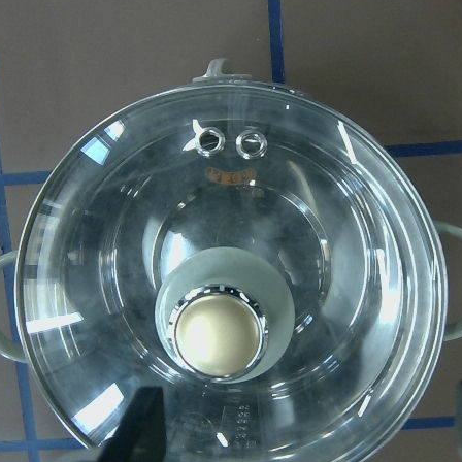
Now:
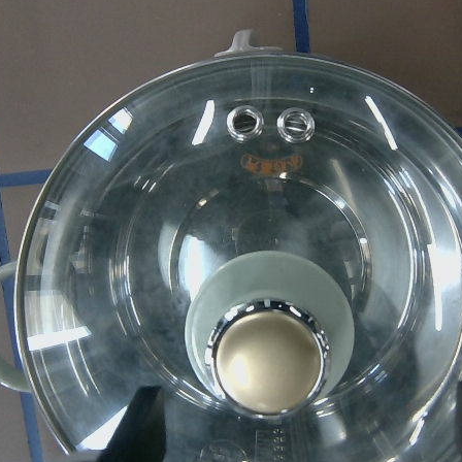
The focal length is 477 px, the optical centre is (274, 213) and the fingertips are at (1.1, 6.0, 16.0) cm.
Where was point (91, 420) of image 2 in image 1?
[83, 396]
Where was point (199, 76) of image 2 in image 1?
[173, 101]
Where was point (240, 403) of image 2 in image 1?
[194, 367]
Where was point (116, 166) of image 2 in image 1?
[103, 173]
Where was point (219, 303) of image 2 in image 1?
[182, 287]
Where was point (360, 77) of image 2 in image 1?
[308, 105]
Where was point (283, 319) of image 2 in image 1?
[233, 302]
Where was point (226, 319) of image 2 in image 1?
[185, 299]
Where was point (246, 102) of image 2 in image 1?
[213, 123]
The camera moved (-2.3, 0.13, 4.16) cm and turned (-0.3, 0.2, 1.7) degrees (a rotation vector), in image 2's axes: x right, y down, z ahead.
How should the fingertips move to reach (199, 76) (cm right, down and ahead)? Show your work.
Same point in image 1: (173, 101)
Lens distortion: small
Without the rotation = (173, 101) rotated by (0.3, -0.2, -1.7) degrees = (168, 101)
Shift in x = 168 - 199 = -31 px
Pixels from centre = 168 - 274 = -106 px
Depth = (focal length * move right - pixels from centre * move ahead) / shift = (477 * (-2.3) - (-106) * 4.16) / (-31) = (-1097.1 - (-440.96)) / (-31) = -656.14 / (-31) = 21.2 cm
Right of the camera = (x - centre x) * depth / focal length = (199 - 274) * 21.2 / 477 = -3.3 cm
Down from the camera = (y - centre y) * depth / focal length = (76 - 213) * 21.2 / 477 = -6.1 cm
Offset = (right, down, depth) - fingertips = (-3.3, -6.1, 21.2) - (1.1, 6.0, 16.0) = (-4.4, -12.1, 5.2) cm
Between the fingers? no
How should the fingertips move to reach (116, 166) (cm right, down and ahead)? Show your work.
Same point in image 1: (103, 173)
Lens distortion: small
Without the rotation = (103, 173) rotated by (0.3, -0.2, -1.7) degrees = (100, 176)
Shift in x = 100 - 116 = -16 px
Pixels from centre = 100 - 274 = -174 px
Depth = (focal length * move right - pixels from centre * move ahead) / shift = (477 * (-2.3) - (-174) * 4.16) / (-16) = (-1097.1 - (-723.84)) / (-16) = -373.26 / (-16) = 23.3 cm
Right of the camera = (x - centre x) * depth / focal length = (116 - 274) * 23.3 / 477 = -7.7 cm
Down from the camera = (y - centre y) * depth / focal length = (166 - 213) * 23.3 / 477 = -2.3 cm
Offset = (right, down, depth) - fingertips = (-7.7, -2.3, 23.3) - (1.1, 6.0, 16.0) = (-8.8, -8.3, 7.3) cm
Between the fingers? no
